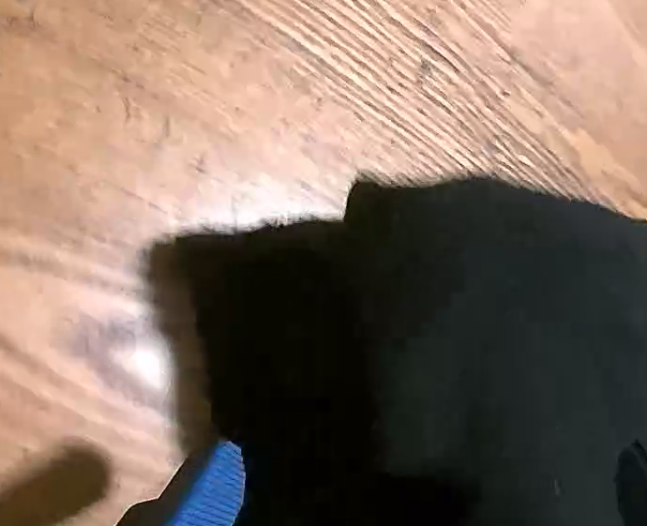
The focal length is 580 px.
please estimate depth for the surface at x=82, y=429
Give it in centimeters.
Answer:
13.4
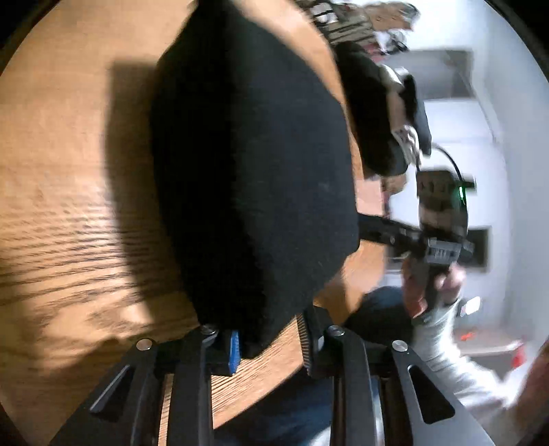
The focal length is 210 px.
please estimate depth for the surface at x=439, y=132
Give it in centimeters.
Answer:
206.2
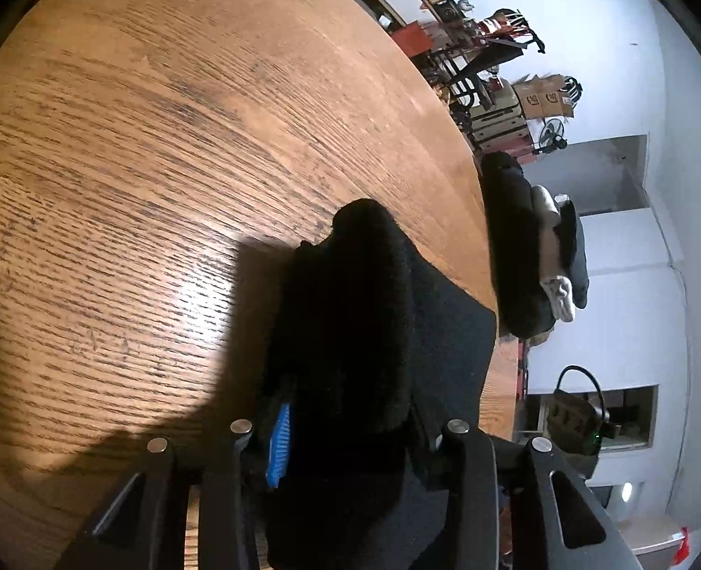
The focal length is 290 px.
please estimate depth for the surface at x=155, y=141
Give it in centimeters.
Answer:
9.9
